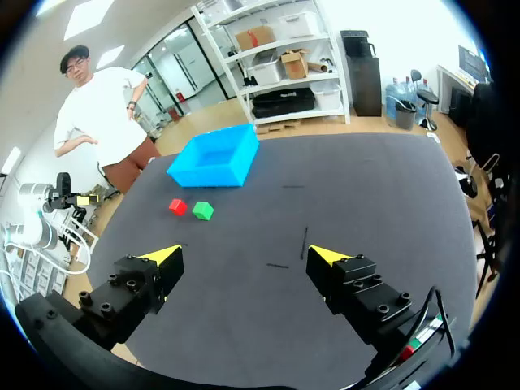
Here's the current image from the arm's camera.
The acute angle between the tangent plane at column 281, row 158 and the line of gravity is 90°.
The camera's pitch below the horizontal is 47°.
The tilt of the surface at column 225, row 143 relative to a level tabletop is 85°.
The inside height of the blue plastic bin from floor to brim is 7 cm.
